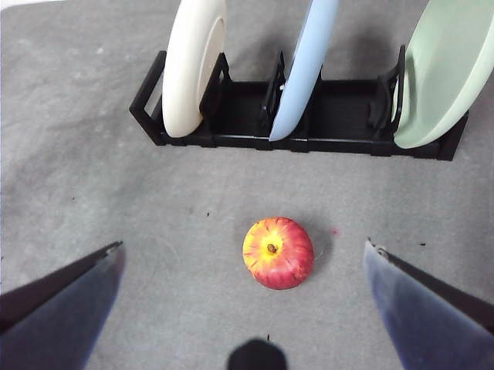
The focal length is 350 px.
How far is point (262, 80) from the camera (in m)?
0.553
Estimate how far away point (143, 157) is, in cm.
52.5
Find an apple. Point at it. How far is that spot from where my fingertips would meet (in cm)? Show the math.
Where the fingertips would meet: at (252, 250), depth ≈ 13.4 cm
Apple: at (278, 252), depth ≈ 33.7 cm
Forward = object depth - fingertip depth = 33.7 - 13.4 = 20.3 cm
Right of the fingertips ≈ 2.4 cm
Down from the fingertips ≈ 4.1 cm
Total distance = sqrt(forward^2 + right^2 + down^2) = sqrt(20.3^2 + 2.4^2 + 4.1^2) = 20.8 cm
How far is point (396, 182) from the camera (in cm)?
41.0
